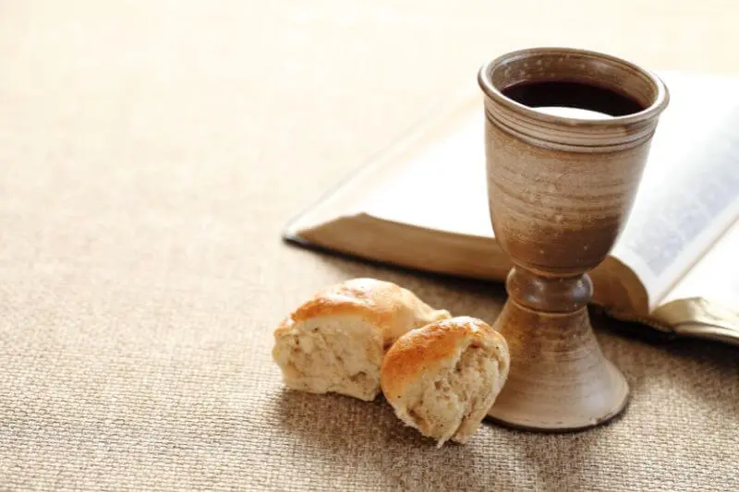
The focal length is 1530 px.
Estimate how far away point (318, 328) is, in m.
0.670
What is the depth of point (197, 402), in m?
0.683
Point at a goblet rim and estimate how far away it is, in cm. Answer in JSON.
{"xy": [572, 120], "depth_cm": 60.4}
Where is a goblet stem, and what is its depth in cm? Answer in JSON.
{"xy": [555, 357], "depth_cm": 67.8}
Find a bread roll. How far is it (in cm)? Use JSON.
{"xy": [346, 336], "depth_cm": 66.8}
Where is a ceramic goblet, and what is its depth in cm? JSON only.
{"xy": [562, 220], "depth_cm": 63.3}
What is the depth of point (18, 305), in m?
0.746
